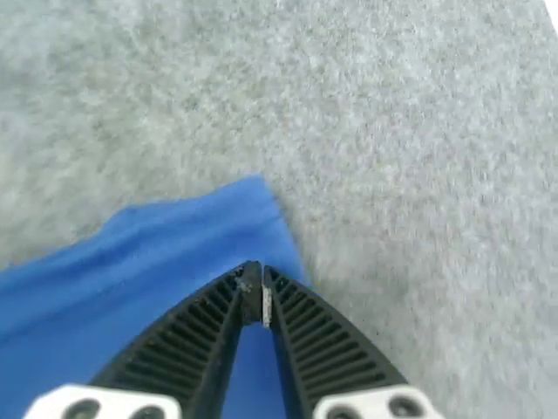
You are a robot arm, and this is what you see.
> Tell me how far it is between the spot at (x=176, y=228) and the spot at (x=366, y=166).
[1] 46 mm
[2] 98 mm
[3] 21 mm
2
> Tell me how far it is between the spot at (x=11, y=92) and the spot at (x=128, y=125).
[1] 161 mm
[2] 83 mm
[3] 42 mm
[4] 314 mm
3
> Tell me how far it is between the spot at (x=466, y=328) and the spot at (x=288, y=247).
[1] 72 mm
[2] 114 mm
2
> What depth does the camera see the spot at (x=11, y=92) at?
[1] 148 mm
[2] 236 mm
1
